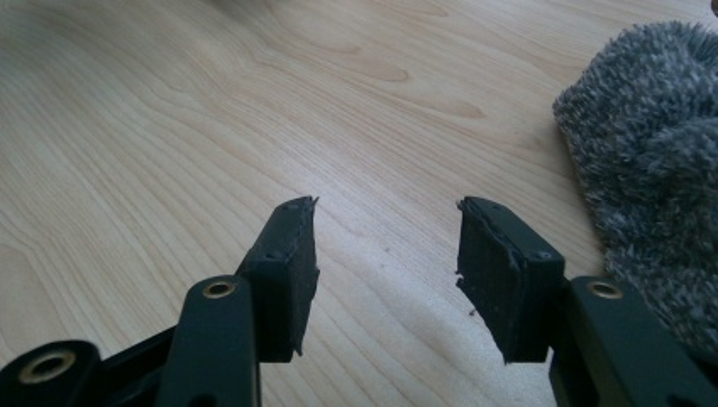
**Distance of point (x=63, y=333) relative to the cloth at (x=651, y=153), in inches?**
9.8 inches

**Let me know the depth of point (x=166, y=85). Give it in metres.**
0.240 metres

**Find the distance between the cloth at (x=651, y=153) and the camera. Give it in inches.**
5.1 inches

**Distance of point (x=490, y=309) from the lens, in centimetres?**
8.3 centimetres

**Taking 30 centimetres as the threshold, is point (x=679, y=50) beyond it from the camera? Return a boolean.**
false

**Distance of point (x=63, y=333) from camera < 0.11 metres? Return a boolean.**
false

